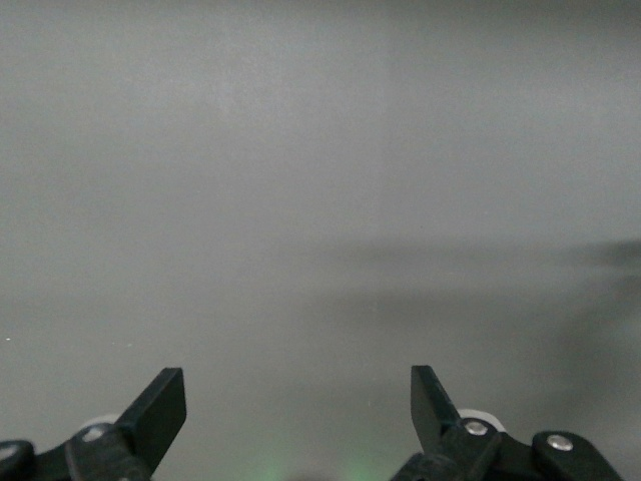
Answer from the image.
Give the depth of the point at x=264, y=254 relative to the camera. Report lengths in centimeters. 56.5
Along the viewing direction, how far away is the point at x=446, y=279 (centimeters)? 57.2
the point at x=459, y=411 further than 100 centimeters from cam No.
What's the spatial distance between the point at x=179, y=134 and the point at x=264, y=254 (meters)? 0.201
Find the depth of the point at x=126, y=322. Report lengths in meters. 0.590
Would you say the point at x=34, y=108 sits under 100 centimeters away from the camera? Yes.
